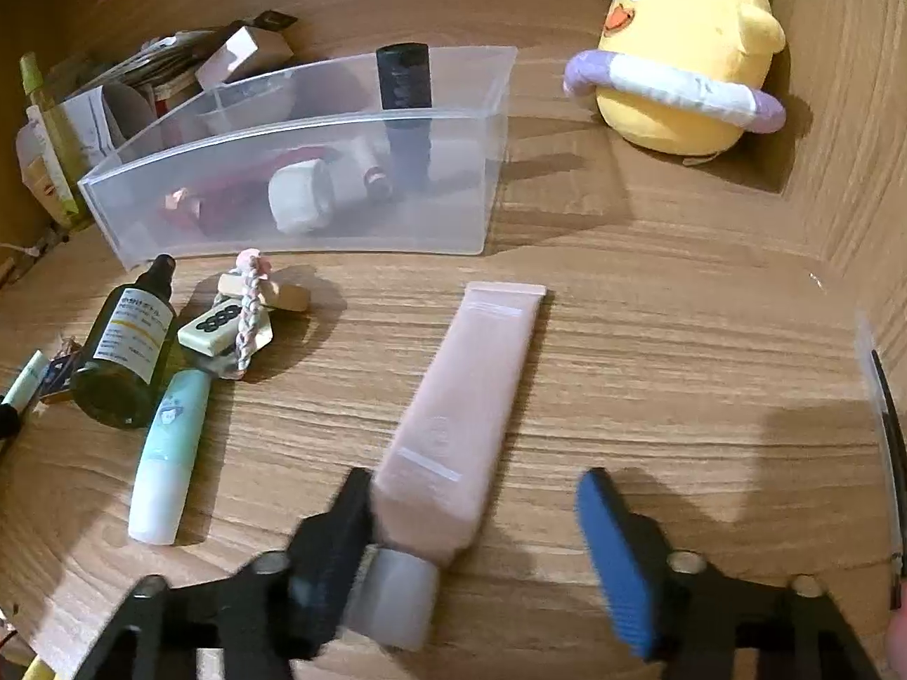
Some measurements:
Is the pale pink tube at 433,477 more than 69 mm wide, edge to edge? (yes/no) no
What's the camera depth reading for the pale pink tube at 433,477? around 124 mm
